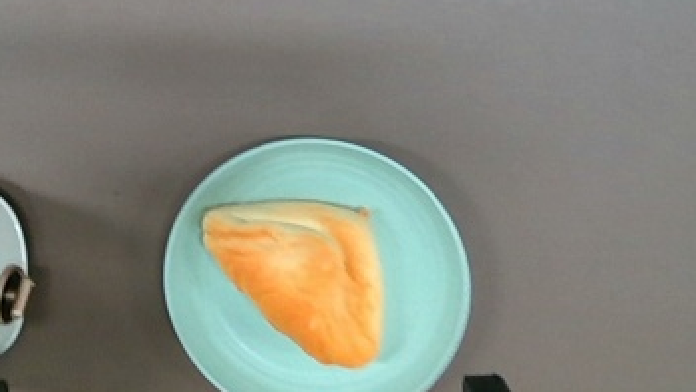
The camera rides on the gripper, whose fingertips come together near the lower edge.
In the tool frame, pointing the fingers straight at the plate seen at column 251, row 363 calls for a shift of 2.1 centimetres left and 16.8 centimetres down.
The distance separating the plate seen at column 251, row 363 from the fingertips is 39.4 centimetres.
